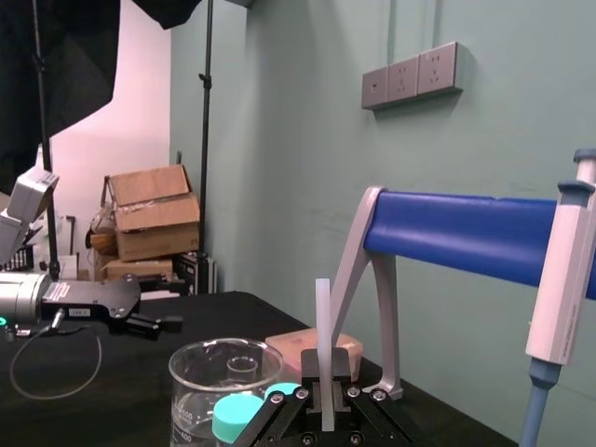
What's the additional depth of the point at (226, 262) compared with the pipette at (557, 289)? Answer: 5.1 feet
What's the additional depth of the point at (189, 125) compared with the point at (573, 271)? Answer: 6.7 feet
What's the additional depth of the point at (93, 189) compared with the blue-barred stand at (455, 232)? Answer: 6.9 feet
What's the additional depth of the point at (264, 290) compared with the point at (156, 18)? Answer: 0.9 feet
depth from camera for the point at (164, 186) Answer: 6.1 feet
